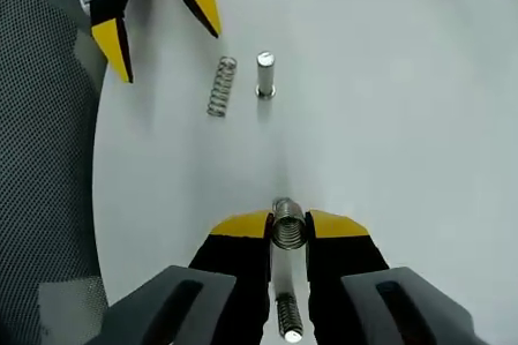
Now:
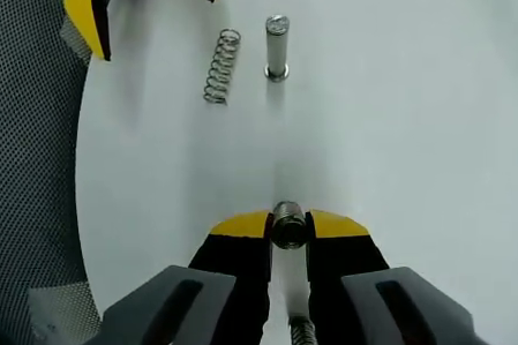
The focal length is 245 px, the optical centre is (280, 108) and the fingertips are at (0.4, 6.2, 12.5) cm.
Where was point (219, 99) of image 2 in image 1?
[220, 113]
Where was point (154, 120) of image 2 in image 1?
[164, 131]
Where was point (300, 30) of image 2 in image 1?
[290, 51]
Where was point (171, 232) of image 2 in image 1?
[176, 231]
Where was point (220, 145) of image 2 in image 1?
[221, 152]
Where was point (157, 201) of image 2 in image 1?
[166, 200]
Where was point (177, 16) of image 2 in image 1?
[182, 40]
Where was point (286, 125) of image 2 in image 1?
[278, 135]
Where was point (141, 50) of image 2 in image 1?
[151, 70]
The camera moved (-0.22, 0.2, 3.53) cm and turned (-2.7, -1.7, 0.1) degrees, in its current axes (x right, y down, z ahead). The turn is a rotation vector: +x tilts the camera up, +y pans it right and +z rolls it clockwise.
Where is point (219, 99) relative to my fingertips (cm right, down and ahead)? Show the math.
Match in image 1: (220, 113)
Lens distortion: small
Without the rotation = (220, 113) rotated by (2.7, 1.7, -0.1) degrees = (228, 102)
Disparity in x = 228 − 219 = 9 px, too small to triangulate
Depth ≈ 16.0 cm
Right of the camera = (x − centre x) × depth / focal length = (219 − 280) × 16.0 / 245 = -4.0 cm
Down from the camera = (y − centre y) × depth / focal length = (99 − 108) × 16.0 / 245 = -0.6 cm
From the fingertips = (right, down, depth) − fingertips = (-4.0, -0.6, 16.0) − (0.4, 6.2, 12.5) = (-4.4, -6.8, 3.5) cm
If I closed now, would that point be between the fingertips? no
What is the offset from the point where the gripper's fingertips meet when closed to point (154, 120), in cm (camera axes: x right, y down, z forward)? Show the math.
Match in image 1: (164, 131)
Lens distortion: too large to triangulate
Depth ≈ 15.5 cm
Right of the camera ≈ -8.8 cm
Down from the camera ≈ 0.9 cm
From the fingertips = (right, down, depth) − fingertips = (-8.8, 0.9, 15.5) − (0.4, 6.2, 12.5) = (-9.2, -5.3, 3.0) cm
If I closed now, would that point be between the fingertips? no
